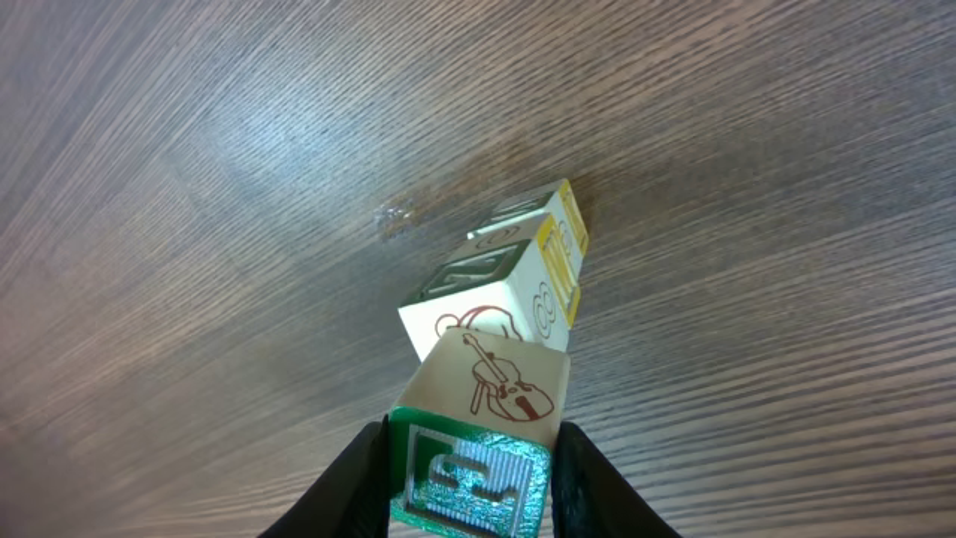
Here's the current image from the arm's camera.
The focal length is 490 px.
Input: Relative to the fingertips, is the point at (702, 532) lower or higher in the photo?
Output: lower
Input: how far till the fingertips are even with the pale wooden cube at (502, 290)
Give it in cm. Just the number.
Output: 2.3
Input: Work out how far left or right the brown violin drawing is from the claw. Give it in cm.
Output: 0.9 to the right
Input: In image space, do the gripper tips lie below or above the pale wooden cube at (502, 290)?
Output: below
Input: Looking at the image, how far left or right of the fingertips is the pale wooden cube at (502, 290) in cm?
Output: 0.6 to the right
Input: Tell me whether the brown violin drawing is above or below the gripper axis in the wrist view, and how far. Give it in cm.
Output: 0.9 up
